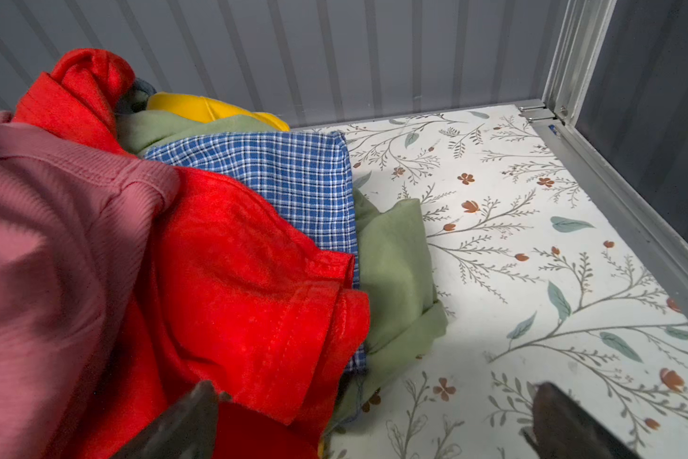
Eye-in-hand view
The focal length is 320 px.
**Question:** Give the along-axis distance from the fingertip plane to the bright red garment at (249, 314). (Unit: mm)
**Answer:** Approximately 36 millimeters.

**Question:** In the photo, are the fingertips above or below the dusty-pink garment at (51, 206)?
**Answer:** The fingertips appear below the dusty-pink garment at (51, 206) in the photo.

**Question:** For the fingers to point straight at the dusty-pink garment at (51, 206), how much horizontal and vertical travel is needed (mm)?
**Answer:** Slide 116 millimeters to the left and 40 millimeters up.

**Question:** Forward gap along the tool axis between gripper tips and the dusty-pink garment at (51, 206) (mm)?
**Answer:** Something like 43 millimeters.

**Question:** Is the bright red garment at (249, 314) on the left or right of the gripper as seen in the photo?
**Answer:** For the bright red garment at (249, 314), it's left.

